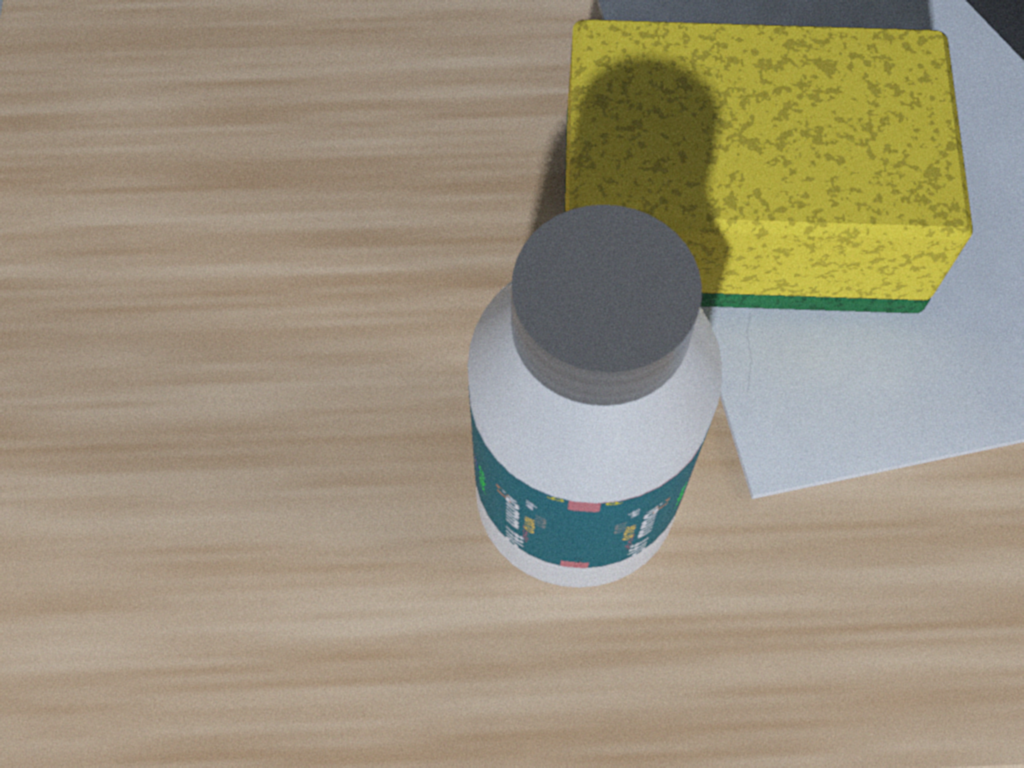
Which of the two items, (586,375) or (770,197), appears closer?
(586,375)

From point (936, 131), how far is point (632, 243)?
11.1 cm

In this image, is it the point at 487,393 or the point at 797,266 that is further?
the point at 797,266

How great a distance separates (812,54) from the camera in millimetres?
289

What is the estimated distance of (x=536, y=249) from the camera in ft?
0.669

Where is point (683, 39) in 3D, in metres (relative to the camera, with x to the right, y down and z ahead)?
(0.039, -0.078, 0.291)

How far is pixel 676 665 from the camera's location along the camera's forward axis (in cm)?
27.1

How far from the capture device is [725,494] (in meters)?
0.287

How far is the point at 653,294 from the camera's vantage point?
0.201 metres

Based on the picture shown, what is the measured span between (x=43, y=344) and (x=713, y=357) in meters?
0.166

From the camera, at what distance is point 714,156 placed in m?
0.278

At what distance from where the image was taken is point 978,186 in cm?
31.9

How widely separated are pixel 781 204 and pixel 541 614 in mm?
102

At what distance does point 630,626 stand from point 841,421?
0.069m

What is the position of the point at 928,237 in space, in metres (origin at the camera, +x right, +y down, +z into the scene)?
(0.089, -0.031, 0.272)

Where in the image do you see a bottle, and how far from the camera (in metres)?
(591, 395), 0.203 metres

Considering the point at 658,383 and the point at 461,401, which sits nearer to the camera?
the point at 658,383

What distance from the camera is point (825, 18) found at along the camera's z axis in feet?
1.116
